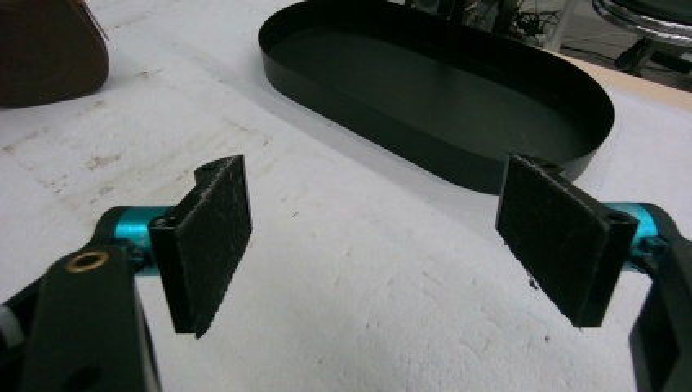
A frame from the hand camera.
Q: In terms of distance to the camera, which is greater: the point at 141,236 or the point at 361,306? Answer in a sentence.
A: Of the point at 141,236 and the point at 361,306, the more distant from the viewpoint is the point at 361,306.
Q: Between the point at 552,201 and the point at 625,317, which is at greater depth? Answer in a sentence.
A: Ranking the point at 552,201 and the point at 625,317 by depth, the farther comes out as the point at 625,317.
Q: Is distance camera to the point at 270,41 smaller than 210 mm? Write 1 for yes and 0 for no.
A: 0
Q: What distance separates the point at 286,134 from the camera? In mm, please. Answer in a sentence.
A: The point at 286,134 has a depth from the camera of 267 mm.
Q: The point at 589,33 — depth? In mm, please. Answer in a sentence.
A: Measured from the camera, the point at 589,33 is 1751 mm away.
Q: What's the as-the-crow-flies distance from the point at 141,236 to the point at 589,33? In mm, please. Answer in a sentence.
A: The actual distance between the point at 141,236 and the point at 589,33 is close to 2247 mm.
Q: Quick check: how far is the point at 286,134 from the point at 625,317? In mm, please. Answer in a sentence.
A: The distance of the point at 286,134 from the point at 625,317 is about 233 mm.
